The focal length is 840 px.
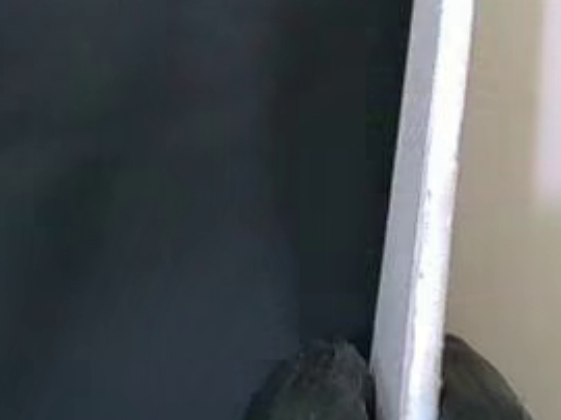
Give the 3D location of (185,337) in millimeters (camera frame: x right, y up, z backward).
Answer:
(-13, -17, -113)

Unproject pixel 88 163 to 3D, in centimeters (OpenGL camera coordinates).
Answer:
(-2.7, 0.7, -12.1)

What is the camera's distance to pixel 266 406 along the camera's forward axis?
78 mm

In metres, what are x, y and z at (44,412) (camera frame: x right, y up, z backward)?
(-0.029, -0.025, -0.105)

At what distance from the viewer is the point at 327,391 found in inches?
3.02

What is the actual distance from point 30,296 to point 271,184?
0.037 meters

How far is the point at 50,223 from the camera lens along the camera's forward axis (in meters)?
0.116

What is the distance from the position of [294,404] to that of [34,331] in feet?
0.153

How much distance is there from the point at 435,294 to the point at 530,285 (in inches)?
2.09

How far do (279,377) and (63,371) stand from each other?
39 millimetres

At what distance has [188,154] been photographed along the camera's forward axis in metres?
0.122

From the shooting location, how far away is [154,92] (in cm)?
12.5

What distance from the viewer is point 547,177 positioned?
132 mm

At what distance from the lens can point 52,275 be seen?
0.373 ft

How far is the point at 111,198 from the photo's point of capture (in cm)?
11.9

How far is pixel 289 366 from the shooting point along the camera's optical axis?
8.3 cm
